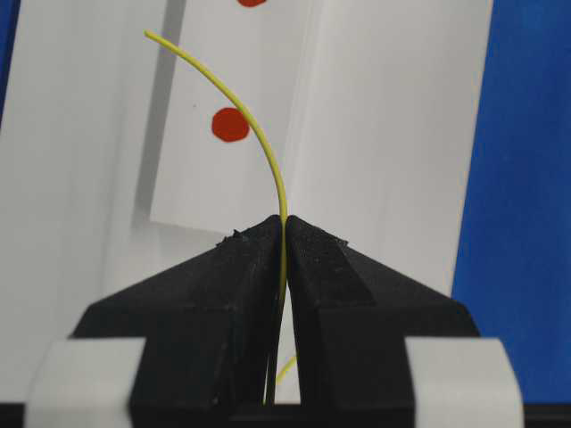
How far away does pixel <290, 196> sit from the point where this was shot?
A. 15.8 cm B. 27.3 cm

B

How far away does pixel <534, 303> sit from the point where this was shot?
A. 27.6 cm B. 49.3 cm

A

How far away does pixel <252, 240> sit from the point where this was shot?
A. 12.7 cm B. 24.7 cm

A

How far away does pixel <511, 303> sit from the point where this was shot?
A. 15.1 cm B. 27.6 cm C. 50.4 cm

B

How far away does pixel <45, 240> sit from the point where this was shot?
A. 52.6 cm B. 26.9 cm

B

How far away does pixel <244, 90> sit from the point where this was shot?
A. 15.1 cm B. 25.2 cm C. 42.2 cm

B

